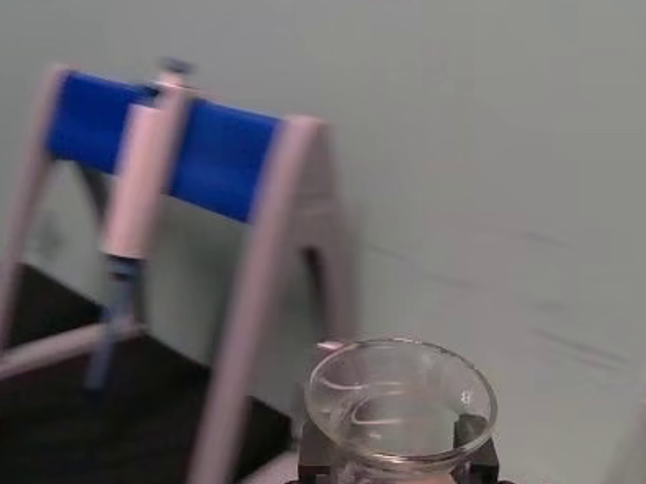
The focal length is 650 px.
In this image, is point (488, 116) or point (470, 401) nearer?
point (470, 401)

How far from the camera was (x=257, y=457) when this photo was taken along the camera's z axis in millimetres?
513

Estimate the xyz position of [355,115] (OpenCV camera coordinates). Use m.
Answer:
(0.025, -0.093, 0.475)

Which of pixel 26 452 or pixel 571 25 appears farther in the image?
pixel 26 452

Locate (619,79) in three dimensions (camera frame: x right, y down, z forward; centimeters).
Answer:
(16.5, -9.1, 34.8)

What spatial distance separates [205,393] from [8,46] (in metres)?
0.505

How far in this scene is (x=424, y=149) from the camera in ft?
1.445

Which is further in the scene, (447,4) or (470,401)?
(447,4)

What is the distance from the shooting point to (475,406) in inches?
6.02

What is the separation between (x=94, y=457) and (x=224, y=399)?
0.161m

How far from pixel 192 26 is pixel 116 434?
0.352 metres

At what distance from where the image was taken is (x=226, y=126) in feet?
1.403

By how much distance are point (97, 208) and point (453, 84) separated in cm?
36.5

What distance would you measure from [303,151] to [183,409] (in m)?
0.293

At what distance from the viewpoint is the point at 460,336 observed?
446 mm

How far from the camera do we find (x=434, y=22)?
0.419 meters

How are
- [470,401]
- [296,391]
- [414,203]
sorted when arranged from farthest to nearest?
[296,391] > [414,203] > [470,401]

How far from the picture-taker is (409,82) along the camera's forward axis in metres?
0.439

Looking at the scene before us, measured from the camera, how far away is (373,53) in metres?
0.454

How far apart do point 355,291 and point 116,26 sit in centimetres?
37.2

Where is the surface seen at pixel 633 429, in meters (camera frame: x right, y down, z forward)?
(0.185, 0.112, 0.370)

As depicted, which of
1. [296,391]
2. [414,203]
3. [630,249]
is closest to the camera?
[630,249]

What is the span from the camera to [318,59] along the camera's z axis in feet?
1.603
